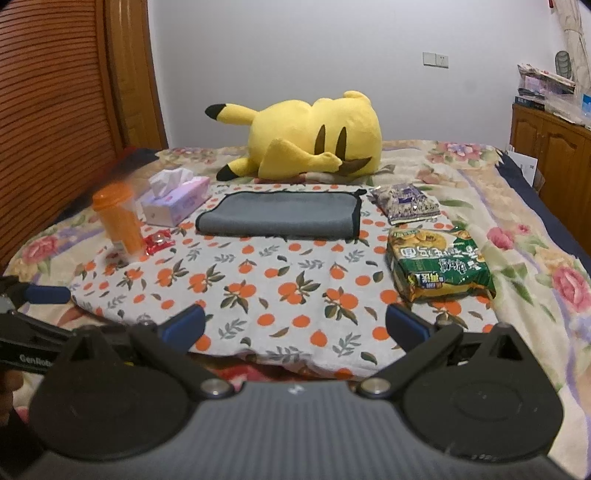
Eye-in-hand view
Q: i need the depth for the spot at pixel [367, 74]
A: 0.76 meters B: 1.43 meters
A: B
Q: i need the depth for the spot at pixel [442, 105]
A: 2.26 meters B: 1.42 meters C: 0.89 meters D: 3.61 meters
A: B
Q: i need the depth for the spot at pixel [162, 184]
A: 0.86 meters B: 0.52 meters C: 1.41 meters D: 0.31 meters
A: B
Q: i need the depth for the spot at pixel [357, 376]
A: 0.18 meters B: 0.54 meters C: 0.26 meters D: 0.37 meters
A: C
